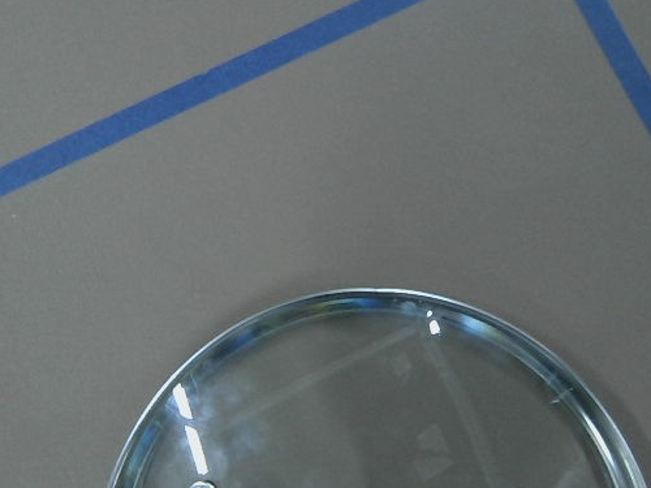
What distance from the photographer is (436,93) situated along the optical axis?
0.210m

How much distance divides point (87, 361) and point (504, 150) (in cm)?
16.0

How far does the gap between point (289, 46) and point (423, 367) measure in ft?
0.397

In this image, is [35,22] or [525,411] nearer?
[525,411]

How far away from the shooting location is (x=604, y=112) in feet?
0.677

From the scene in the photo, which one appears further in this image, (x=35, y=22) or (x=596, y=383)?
(x=35, y=22)

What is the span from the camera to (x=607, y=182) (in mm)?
204

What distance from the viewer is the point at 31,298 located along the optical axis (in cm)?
21.1

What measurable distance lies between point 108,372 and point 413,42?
0.511 ft

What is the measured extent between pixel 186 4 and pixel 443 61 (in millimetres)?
94

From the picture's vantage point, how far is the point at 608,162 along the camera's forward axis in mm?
205

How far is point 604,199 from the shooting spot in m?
0.203

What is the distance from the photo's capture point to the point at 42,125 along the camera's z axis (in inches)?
8.53

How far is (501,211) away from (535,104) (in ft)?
0.128

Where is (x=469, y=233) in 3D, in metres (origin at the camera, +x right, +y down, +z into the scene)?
(0.049, -0.004, 0.205)

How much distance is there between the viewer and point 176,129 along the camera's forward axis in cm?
21.4

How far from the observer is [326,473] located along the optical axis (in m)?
0.198

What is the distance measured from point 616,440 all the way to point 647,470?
0.047 feet

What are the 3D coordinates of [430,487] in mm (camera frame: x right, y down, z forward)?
(34, 79, 196)

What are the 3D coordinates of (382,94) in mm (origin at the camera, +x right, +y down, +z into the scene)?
(20, -52, 211)
